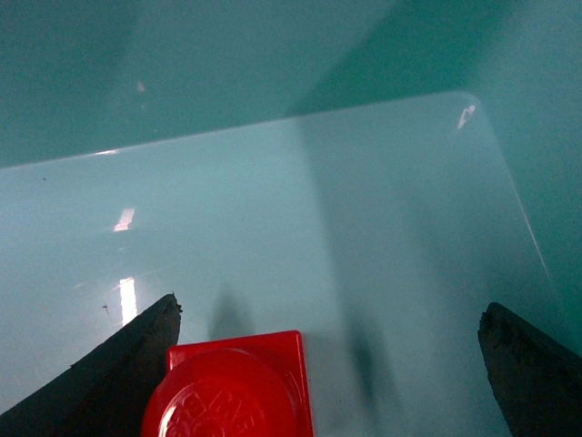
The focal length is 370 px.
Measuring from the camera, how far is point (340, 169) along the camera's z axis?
0.134m

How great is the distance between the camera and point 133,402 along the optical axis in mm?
77

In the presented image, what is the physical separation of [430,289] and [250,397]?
77 millimetres

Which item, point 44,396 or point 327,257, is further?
point 327,257

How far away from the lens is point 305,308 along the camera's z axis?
0.393ft

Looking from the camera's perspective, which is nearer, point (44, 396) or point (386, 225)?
point (44, 396)

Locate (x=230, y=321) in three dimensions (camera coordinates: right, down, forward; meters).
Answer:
(-0.021, 0.031, 0.119)

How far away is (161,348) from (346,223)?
71 millimetres

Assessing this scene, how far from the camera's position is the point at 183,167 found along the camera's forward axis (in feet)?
0.447

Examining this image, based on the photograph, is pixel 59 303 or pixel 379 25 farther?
pixel 59 303

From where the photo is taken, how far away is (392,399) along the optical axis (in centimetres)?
10.9

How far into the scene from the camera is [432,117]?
0.447ft

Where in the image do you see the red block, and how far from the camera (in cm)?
(232,387), 6.5 cm

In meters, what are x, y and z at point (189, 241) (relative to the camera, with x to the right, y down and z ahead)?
(-0.037, 0.005, 0.128)

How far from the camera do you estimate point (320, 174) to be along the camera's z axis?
0.133 meters

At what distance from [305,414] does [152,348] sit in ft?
0.122

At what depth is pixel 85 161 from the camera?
139 mm
